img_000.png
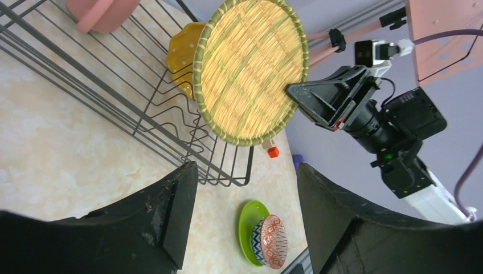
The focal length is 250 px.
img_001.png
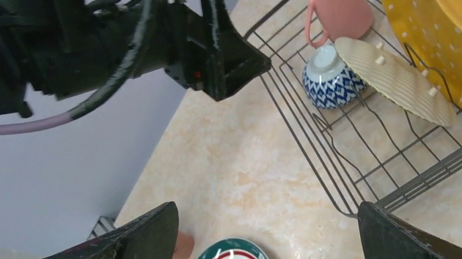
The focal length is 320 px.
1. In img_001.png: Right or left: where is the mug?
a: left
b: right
b
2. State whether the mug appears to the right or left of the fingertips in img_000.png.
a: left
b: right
a
